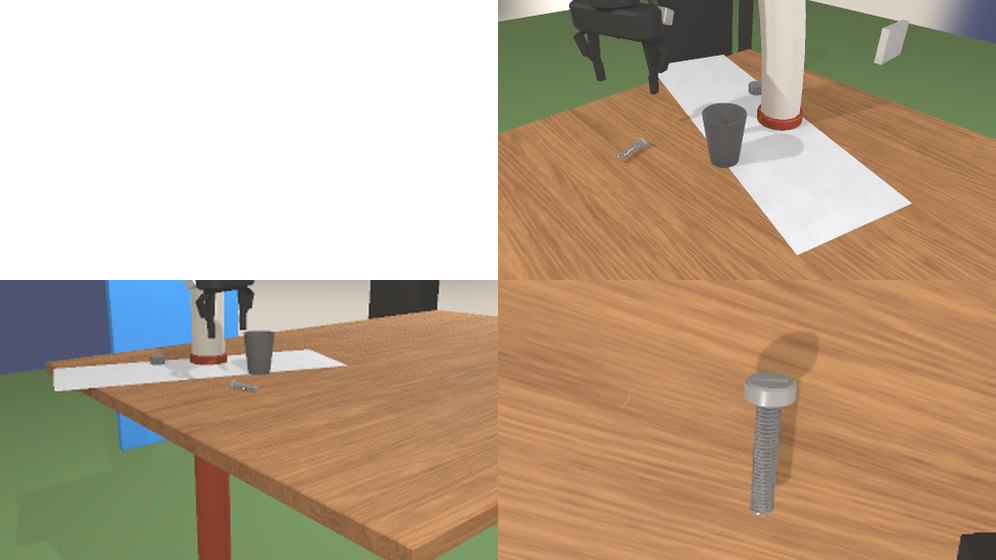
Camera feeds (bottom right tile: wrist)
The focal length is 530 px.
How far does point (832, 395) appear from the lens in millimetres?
207

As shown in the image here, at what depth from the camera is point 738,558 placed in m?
0.241

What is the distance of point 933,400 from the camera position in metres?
0.207

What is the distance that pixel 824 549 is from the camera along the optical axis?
0.781ft

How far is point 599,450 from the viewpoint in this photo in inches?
8.61
